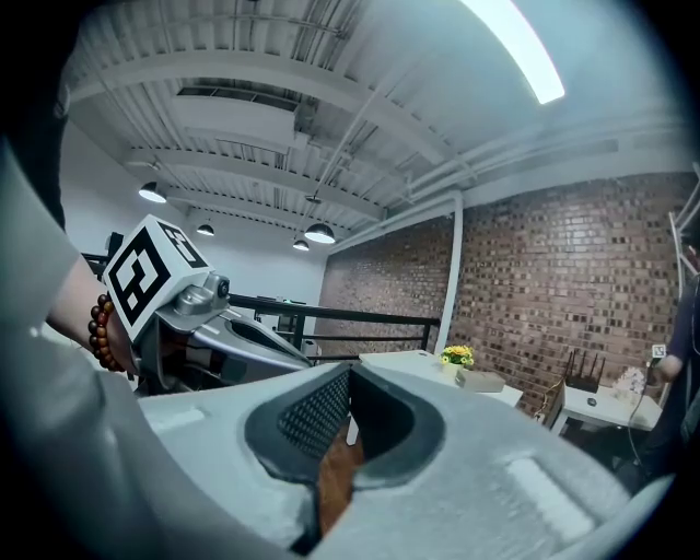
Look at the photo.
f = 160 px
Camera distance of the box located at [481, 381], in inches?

About 24.1 in.

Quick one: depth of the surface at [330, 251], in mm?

About 5809 mm.

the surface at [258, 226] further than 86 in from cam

yes

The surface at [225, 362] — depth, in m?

Roughly 0.100 m.

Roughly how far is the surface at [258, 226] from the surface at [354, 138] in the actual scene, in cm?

It comes to 440.7 cm.

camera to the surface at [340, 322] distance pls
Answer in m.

4.343 m from the camera.

